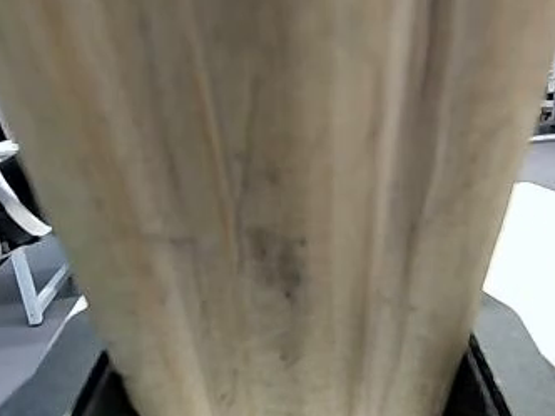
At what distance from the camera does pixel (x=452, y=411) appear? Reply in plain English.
I'd say 6.7 centimeters.
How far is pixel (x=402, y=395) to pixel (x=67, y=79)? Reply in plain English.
It's about 5.2 centimeters.
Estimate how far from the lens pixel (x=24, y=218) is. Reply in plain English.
Depth: 40.1 centimeters.
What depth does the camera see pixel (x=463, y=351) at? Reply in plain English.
Around 6.4 centimeters.
